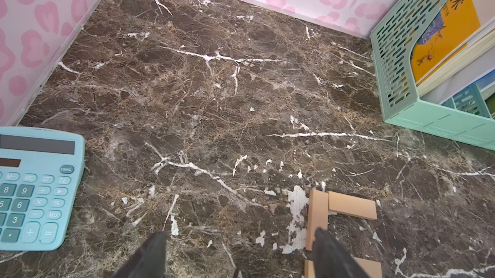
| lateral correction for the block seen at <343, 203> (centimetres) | 17.8 to the right |
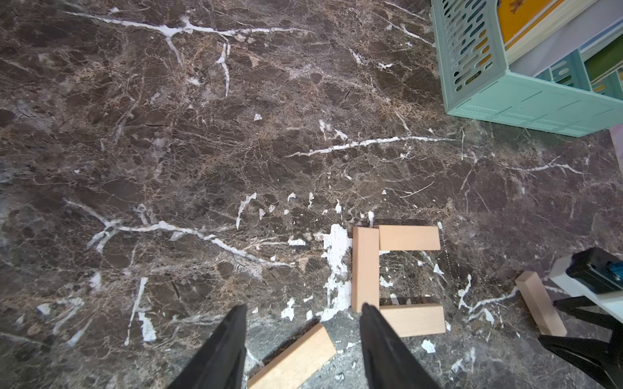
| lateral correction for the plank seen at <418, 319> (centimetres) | 13.5 to the right |
